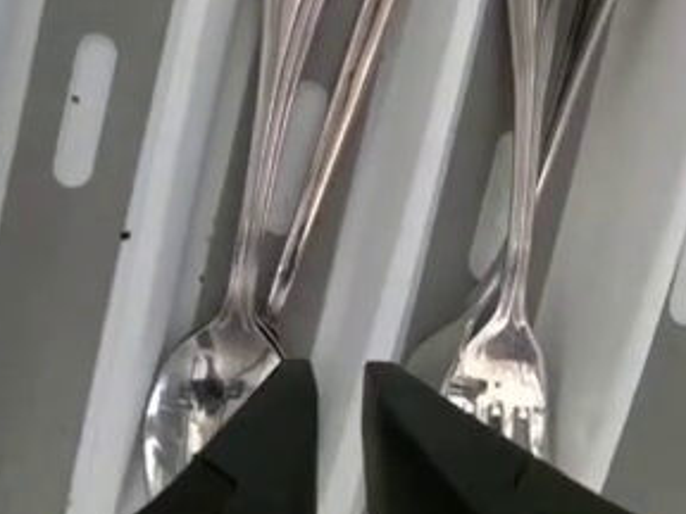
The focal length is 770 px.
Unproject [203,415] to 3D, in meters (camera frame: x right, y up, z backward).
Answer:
(-0.035, -0.040, -0.190)

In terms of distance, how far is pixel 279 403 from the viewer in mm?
89

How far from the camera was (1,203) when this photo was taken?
0.672 ft

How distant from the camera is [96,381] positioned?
7.49 inches

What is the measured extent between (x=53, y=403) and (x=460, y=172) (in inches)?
5.15

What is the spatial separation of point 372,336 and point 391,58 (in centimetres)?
7.8

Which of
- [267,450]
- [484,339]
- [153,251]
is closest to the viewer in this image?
[267,450]

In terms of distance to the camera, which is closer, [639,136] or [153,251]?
[153,251]

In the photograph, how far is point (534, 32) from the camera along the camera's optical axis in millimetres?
214

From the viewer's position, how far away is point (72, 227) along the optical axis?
208 millimetres

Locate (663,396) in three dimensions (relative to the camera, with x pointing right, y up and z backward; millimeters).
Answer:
(91, -40, -231)

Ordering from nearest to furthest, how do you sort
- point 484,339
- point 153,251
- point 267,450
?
1. point 267,450
2. point 153,251
3. point 484,339

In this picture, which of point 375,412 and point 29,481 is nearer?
point 375,412

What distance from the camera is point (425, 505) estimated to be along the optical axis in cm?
7.7

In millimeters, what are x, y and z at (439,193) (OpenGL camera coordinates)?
(26, 17, -219)

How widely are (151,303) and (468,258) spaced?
0.088 meters

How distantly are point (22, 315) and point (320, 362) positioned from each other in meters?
0.084

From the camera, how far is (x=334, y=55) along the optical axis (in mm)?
212

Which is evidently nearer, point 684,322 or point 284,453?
point 284,453

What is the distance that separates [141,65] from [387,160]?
72 millimetres

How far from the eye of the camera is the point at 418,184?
18.3 cm

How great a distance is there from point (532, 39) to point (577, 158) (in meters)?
0.035

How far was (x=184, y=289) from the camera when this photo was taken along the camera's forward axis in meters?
0.208
